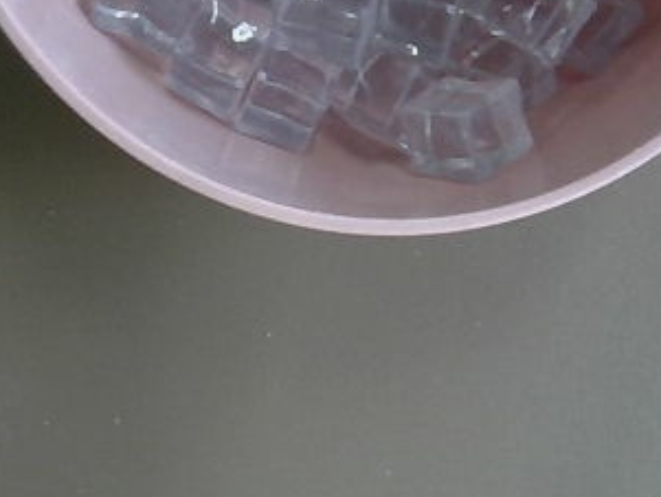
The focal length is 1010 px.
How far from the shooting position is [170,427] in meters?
0.318

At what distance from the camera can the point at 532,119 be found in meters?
0.259

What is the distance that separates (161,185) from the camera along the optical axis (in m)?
0.313

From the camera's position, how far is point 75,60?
232 millimetres

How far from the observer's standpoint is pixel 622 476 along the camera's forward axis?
1.070 ft

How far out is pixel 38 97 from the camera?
0.309 metres

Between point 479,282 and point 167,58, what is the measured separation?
0.120 meters

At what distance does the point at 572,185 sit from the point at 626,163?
1.3cm

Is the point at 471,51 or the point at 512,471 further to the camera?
the point at 512,471

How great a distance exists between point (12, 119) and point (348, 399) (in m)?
0.135

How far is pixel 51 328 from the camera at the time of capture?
0.314m

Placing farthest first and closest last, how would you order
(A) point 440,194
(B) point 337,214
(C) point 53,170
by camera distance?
(C) point 53,170 > (A) point 440,194 > (B) point 337,214

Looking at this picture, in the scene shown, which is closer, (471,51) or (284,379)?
(471,51)

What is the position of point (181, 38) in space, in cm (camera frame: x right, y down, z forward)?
(-3.9, -5.4, 26.5)

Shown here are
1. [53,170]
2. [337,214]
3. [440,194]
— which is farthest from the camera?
[53,170]

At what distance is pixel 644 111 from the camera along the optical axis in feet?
0.776

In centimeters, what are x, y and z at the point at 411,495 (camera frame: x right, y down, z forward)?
(2.6, 7.9, 32.3)

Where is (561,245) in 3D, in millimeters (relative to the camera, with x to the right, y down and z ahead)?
(72, -1, 321)

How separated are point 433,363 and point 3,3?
0.565ft

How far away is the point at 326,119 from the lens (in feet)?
0.891

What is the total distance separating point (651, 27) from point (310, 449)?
16.0 centimetres

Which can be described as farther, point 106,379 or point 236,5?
point 106,379

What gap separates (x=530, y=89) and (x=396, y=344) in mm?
97
